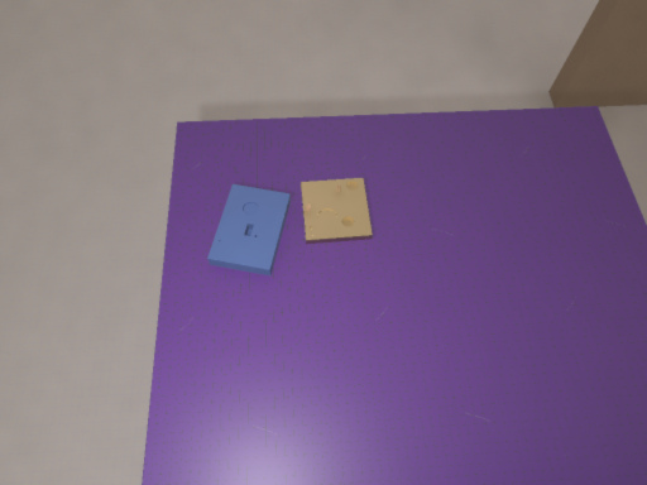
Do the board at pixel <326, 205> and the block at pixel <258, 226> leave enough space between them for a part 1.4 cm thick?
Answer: yes
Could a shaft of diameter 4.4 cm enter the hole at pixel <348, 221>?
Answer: no
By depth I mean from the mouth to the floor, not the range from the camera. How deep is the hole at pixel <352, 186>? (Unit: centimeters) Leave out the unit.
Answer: 1.1
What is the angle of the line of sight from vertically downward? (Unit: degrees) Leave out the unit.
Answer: 28
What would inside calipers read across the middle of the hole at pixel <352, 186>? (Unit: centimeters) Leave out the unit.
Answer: 2.5
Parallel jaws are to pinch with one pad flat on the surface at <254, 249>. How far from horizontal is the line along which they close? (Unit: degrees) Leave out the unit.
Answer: 90
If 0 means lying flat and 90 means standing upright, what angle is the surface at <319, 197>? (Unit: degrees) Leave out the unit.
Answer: 0
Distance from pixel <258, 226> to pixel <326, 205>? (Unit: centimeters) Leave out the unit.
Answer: 15.2
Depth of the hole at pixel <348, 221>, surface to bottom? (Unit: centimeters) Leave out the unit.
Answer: 1.5
